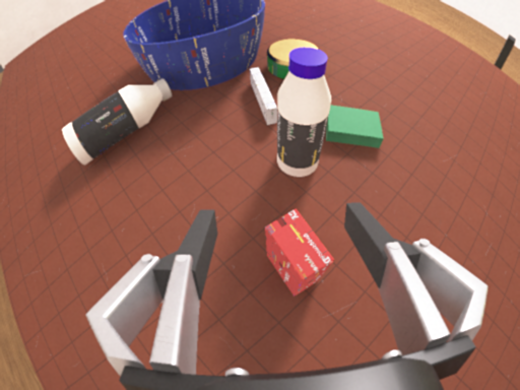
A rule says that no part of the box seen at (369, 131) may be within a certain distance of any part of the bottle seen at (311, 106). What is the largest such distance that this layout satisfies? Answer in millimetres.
22 millimetres
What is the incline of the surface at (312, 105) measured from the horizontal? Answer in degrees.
68°
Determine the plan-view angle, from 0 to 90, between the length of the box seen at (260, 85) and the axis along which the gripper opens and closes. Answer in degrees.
78°
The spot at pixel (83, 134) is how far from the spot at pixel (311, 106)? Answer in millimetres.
271 millimetres
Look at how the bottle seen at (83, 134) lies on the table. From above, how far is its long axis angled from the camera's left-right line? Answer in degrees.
38°
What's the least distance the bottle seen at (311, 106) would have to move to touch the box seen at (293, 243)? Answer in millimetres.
76 millimetres
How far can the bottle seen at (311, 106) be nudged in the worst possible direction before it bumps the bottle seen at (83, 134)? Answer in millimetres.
170 millimetres
